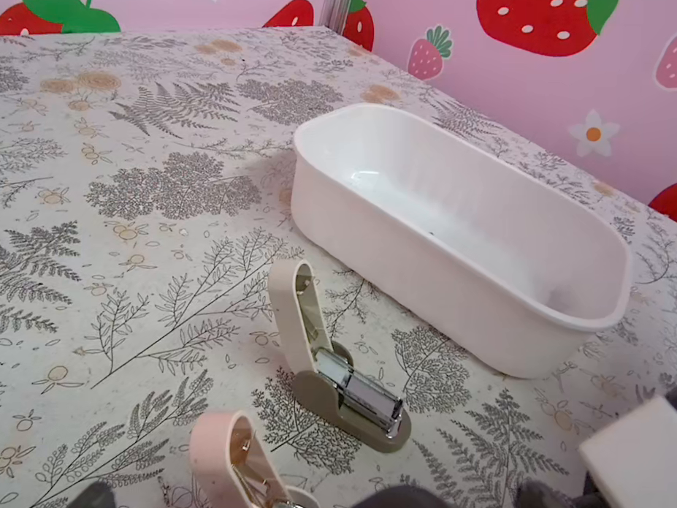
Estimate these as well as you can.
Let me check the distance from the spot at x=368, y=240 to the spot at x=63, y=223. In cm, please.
Just about 20.3 cm.

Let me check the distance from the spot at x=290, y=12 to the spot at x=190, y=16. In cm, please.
Just about 20.0 cm.

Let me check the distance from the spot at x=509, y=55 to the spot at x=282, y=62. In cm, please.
Just about 34.3 cm.

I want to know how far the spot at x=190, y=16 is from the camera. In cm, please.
The depth is 68.1 cm.

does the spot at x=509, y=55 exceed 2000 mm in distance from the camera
no

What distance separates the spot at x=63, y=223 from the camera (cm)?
The depth is 31.9 cm.

